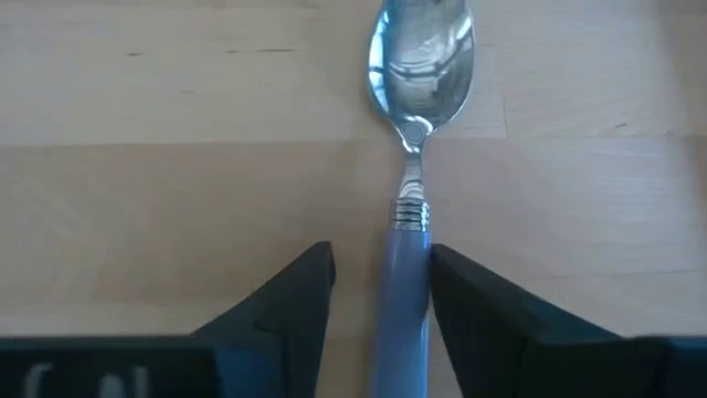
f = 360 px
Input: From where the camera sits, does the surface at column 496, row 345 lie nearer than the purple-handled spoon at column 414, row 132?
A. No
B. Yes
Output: B
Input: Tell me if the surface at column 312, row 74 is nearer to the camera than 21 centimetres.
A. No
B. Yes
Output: B
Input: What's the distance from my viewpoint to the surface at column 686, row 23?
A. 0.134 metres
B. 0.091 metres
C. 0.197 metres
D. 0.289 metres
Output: A
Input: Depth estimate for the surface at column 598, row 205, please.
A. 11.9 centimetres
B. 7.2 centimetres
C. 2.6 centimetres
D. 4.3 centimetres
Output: A
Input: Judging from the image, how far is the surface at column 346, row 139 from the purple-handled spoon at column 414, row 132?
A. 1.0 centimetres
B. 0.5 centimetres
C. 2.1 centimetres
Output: C
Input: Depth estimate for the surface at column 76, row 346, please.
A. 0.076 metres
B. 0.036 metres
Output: B
